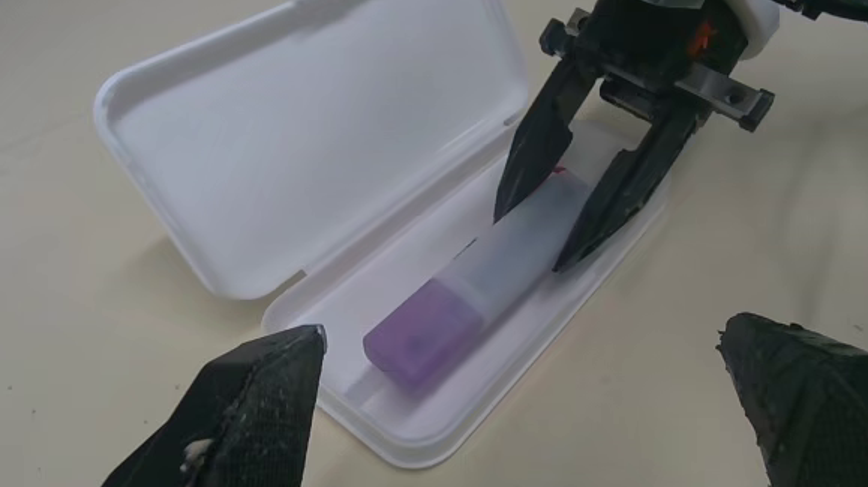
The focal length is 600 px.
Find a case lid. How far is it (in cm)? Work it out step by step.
Position in the image: (278, 137)
Edges: (276, 7), (371, 232)
Size in the image = sqrt((371 - 276)**2 + (232 - 7)**2) = 244 px
Physical size ~ 9.1 cm
Distance from the camera = focal length * physical size / size in the image = 600 * 9.1 / 244 = 22.4 cm
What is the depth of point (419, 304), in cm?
21.8
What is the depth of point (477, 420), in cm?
21.0
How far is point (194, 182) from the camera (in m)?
0.204
